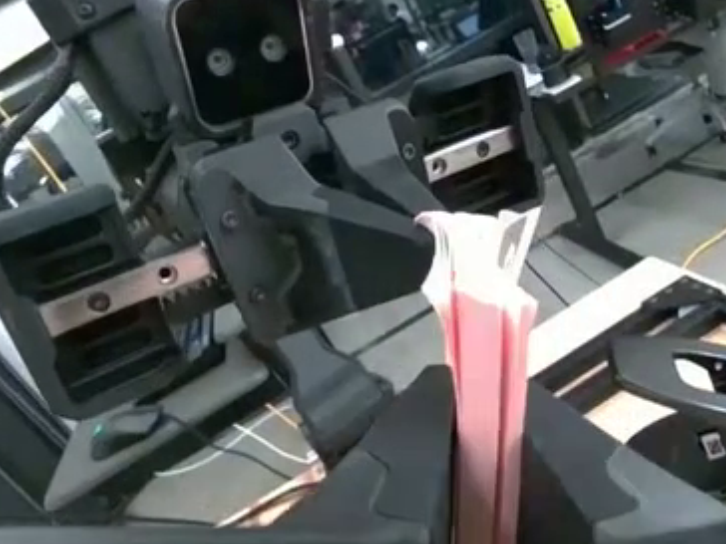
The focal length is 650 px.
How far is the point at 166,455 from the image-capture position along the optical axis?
3.049 ft

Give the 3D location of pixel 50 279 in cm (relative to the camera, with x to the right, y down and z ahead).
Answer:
(-8.1, 0.2, 17.6)

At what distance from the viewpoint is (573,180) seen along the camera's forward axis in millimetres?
2675

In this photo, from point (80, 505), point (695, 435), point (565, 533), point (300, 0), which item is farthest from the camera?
point (80, 505)

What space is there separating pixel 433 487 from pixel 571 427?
0.022m

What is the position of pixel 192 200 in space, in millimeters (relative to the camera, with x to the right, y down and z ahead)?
(-47, -20, 185)

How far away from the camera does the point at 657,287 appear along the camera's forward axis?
0.713 m

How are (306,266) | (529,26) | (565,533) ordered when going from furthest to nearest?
(529,26)
(306,266)
(565,533)

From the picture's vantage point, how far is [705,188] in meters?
2.673

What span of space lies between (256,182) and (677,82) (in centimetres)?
357.4

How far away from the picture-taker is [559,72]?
227.5 cm

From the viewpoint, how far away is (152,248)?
0.610ft

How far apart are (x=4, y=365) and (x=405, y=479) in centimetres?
341.0

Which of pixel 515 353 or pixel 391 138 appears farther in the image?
pixel 391 138

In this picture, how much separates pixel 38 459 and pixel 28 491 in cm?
15.7

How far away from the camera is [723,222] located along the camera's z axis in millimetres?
2374

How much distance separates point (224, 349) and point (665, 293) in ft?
2.227

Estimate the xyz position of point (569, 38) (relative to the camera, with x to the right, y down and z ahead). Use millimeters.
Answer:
(811, -914, 2485)

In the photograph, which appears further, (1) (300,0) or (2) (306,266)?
(1) (300,0)

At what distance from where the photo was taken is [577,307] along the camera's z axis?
76.7 centimetres

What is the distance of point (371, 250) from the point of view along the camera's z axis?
0.549 feet

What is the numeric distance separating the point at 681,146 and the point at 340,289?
340.0 cm

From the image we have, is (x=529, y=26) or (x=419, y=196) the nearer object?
(x=419, y=196)
